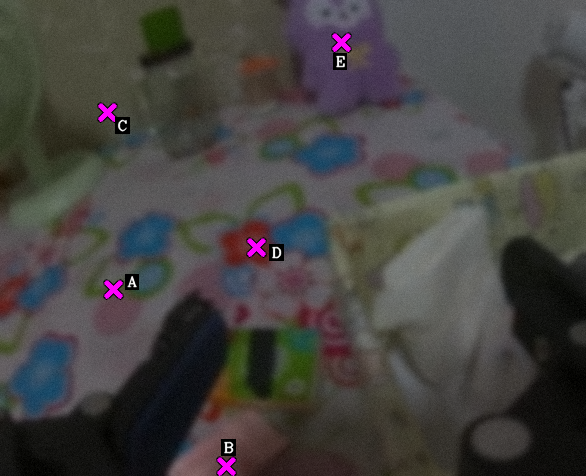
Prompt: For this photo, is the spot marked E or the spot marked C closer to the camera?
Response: The spot marked E

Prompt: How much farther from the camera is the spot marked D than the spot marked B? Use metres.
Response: 0.156 meters

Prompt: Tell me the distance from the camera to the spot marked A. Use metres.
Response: 0.376 meters

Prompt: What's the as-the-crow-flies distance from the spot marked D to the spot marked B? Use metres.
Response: 0.198 meters

